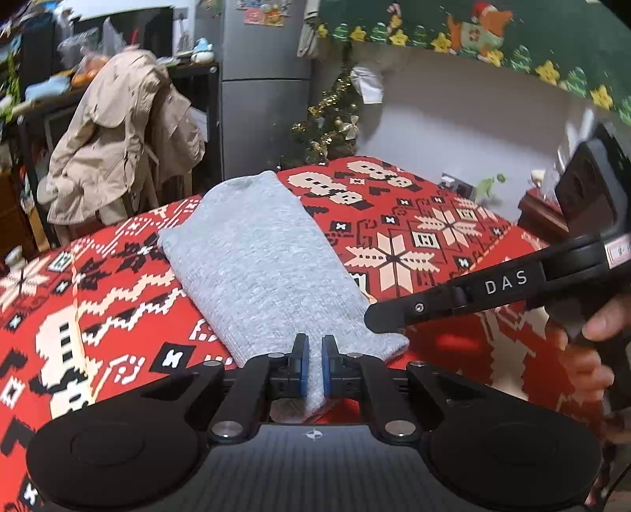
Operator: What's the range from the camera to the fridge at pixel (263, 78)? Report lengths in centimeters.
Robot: 118.8 centimeters
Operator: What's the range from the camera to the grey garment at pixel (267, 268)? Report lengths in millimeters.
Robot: 209 millimeters
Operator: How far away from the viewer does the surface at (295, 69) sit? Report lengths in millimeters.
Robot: 1241 millimeters
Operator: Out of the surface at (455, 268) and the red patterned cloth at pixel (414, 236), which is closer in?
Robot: the surface at (455, 268)
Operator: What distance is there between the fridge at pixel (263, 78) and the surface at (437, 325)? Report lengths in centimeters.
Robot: 143.4 centimeters
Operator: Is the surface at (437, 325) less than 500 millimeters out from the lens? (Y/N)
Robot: Y
